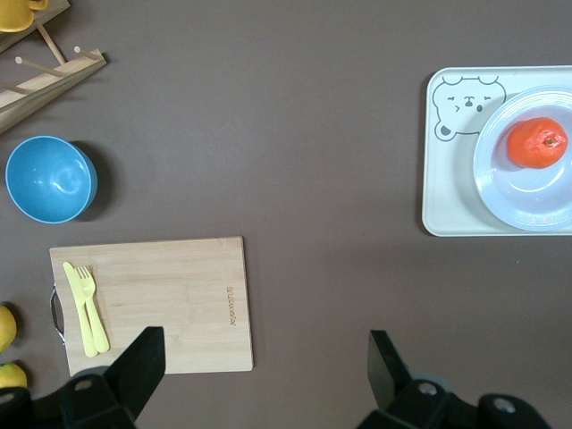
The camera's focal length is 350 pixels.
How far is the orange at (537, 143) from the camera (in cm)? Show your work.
Actual size ≈ 7.3 cm
Endpoints: (537, 118), (537, 168)
Size in the image = 168 − 118 = 50 px
Depth = focal length × actual size ÷ size in the image = 350 × 7.3 ÷ 50 = 51.1 cm
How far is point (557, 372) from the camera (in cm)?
60.0
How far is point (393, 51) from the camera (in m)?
0.540
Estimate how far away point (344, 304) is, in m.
0.596
